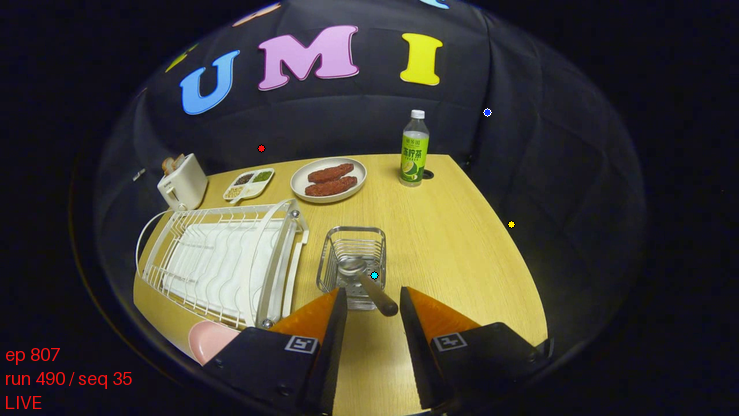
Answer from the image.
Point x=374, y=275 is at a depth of 0.261 m.
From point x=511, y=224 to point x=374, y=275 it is 0.761 m.
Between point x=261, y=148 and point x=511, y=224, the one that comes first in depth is point x=261, y=148.
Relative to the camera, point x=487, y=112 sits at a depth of 0.603 m.
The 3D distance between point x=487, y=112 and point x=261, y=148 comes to 0.955 m.
